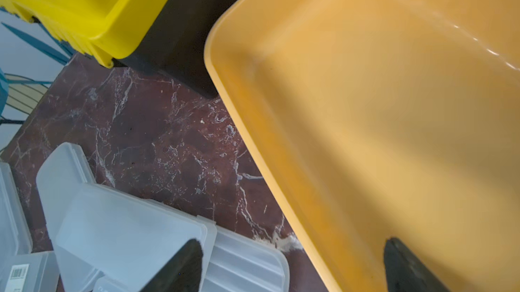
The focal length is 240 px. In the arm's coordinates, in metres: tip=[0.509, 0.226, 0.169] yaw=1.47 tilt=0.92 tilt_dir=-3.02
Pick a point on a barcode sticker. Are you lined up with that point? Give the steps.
Barcode sticker: pixel (18, 271)
Spot straight below the gripper: (333, 239)
Offset right in the image ≈ -0.406 m
Offset up in the image ≈ -0.043 m
Image right, in the arm's axes = (cos(yaw), sin(yaw)) = (cos(1.47), sin(1.47)) = (0.101, 0.995)
Image up, in the arm's axes = (-sin(yaw), cos(yaw)) = (-0.995, 0.101)
Move = offset right × image right + offset up × image up = -0.406 × (0.101, 0.995) + (-0.043) × (-0.995, 0.101) = (0.002, -0.408) m
Goal = tip + move = (0.509, 0.226) + (0.002, -0.408) = (0.511, -0.182) m
Length of the move = √(0.002² + (-0.408)²) = 0.408 m
Lined up (within 0.02 m)? 0.408 ≥ 0.02, so no
